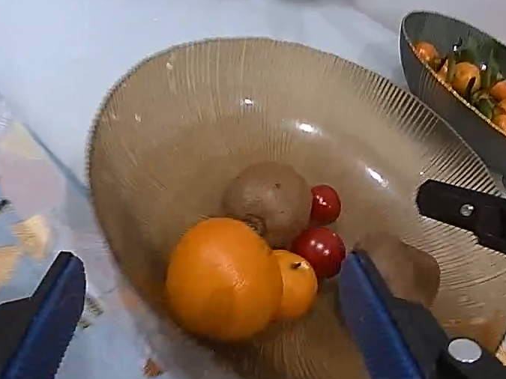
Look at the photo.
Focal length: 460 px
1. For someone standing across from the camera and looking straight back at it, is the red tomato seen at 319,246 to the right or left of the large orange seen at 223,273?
Left
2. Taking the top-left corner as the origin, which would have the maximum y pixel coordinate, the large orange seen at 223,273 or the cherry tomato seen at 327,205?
The large orange
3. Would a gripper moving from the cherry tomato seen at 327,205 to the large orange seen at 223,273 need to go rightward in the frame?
No
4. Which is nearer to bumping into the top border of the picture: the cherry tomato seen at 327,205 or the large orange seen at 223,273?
The cherry tomato
